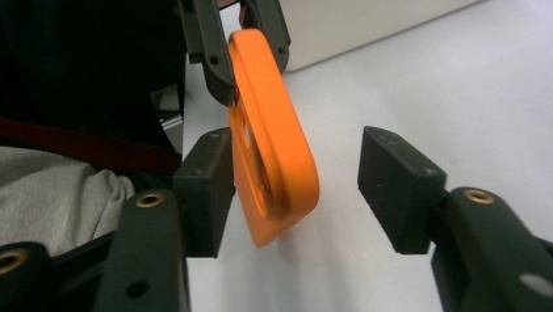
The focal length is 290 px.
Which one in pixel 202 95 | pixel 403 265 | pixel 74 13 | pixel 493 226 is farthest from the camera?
pixel 202 95

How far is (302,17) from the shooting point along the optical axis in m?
0.28

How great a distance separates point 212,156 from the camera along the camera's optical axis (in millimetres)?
86

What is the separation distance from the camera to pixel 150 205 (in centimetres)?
7.2

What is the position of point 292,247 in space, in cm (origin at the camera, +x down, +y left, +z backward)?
(7.4, -1.3, -23.1)

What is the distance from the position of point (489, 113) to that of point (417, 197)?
21.7cm

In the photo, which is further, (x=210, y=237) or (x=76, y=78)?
(x=76, y=78)

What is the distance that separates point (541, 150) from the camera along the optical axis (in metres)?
0.21

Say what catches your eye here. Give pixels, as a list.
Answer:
- case [268,142]

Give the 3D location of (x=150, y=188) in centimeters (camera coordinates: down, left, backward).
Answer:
(4.0, 15.8, -35.6)

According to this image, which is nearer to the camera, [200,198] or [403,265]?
[200,198]

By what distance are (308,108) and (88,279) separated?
268 mm

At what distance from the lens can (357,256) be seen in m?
0.21

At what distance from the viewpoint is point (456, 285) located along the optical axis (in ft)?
0.22

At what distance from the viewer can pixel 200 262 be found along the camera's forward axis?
24.9 centimetres

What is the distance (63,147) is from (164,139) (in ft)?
0.60

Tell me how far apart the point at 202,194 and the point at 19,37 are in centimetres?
30.7

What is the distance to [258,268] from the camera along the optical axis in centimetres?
23.0
